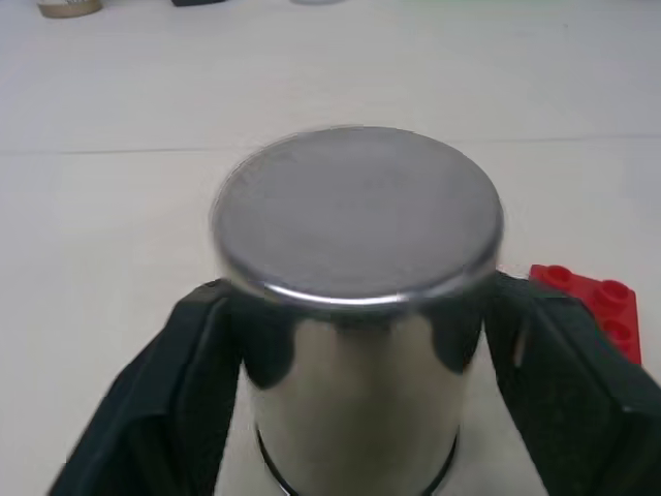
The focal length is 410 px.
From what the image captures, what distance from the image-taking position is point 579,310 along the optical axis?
6.8 centimetres

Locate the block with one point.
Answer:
(595, 309)

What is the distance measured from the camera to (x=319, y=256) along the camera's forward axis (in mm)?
67

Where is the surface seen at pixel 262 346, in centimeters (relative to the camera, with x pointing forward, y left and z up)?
(7.2, 1.2, -1.7)

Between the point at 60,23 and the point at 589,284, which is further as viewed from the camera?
the point at 60,23

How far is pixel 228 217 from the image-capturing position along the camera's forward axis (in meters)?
0.073

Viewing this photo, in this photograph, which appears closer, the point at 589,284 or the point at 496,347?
the point at 496,347

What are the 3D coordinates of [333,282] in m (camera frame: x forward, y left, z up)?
(0.063, 0.000, -0.005)

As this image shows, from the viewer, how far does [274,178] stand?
0.268ft

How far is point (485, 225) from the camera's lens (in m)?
0.070

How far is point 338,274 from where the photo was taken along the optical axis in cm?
6.4

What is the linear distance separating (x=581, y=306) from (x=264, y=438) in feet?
0.242

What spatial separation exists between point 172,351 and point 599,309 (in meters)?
0.125

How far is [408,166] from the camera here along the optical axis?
0.084 meters

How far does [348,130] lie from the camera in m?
0.094

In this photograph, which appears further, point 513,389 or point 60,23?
point 60,23
